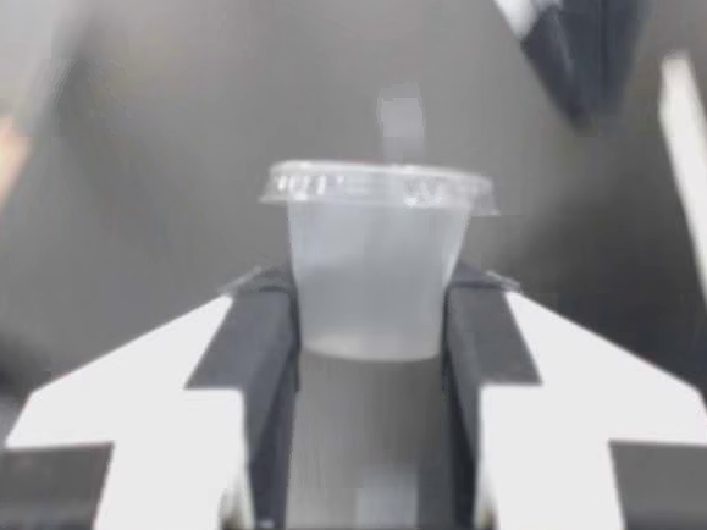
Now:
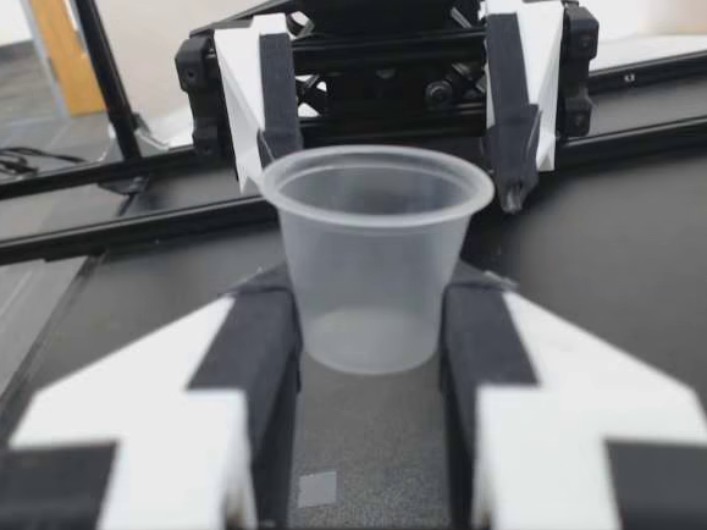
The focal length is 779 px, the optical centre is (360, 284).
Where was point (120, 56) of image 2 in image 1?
out of view
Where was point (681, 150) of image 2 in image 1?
out of view
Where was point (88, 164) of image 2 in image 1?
out of view
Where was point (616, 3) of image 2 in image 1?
out of view
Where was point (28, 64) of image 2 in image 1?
out of view
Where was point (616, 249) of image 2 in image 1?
out of view
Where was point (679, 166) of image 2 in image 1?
out of view
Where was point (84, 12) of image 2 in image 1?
out of view
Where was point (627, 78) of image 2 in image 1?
out of view
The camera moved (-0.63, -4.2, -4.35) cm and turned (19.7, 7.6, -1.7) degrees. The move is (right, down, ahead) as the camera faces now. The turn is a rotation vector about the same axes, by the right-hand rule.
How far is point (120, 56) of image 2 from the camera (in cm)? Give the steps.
Same point in image 1: out of view, so can't triangulate
Estimated depth ≈ 82.1 cm
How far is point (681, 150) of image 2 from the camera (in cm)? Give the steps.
Same point in image 1: out of view, so can't triangulate
Estimated depth ≈ 64.3 cm
